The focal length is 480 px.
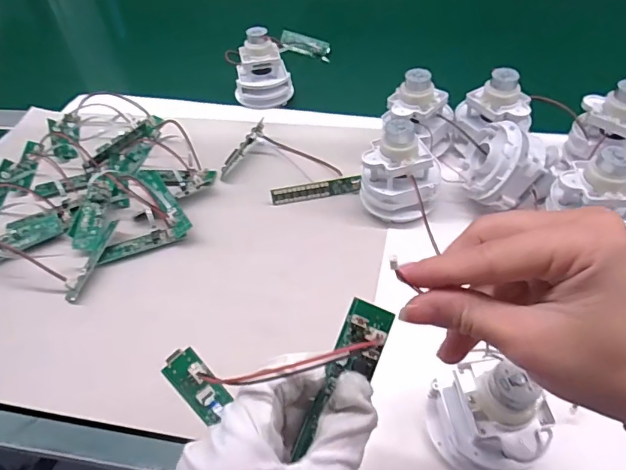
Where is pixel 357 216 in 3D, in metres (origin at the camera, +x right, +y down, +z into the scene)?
(0.041, -0.017, 0.444)

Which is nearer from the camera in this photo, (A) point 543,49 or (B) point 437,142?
(B) point 437,142

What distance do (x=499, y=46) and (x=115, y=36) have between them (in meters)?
0.844

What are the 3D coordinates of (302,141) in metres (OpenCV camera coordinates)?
(-0.011, -0.101, 0.515)

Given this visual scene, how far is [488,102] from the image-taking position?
0.442 metres

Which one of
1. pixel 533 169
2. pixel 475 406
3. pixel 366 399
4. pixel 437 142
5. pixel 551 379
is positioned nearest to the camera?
pixel 551 379

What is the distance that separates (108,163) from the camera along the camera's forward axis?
0.519 meters

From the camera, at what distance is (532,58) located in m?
0.864

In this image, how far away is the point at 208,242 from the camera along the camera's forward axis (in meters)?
0.439

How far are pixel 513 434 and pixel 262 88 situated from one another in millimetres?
455

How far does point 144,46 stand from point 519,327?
3.863 ft

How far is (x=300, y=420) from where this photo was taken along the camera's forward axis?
211 millimetres

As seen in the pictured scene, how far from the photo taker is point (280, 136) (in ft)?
1.694

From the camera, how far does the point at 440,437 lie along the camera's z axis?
294 millimetres

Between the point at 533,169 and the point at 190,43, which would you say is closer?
the point at 533,169

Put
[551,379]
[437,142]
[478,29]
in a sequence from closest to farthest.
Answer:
[551,379] → [437,142] → [478,29]

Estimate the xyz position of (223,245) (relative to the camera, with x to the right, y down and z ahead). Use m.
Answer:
(-0.082, 0.010, 0.439)

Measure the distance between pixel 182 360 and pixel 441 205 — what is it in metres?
0.293

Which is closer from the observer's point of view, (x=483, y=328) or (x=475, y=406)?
(x=483, y=328)

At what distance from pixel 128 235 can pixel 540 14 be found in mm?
748

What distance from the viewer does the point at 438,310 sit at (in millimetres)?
185

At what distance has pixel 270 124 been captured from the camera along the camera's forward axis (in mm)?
516

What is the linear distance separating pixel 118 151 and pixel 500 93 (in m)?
0.399
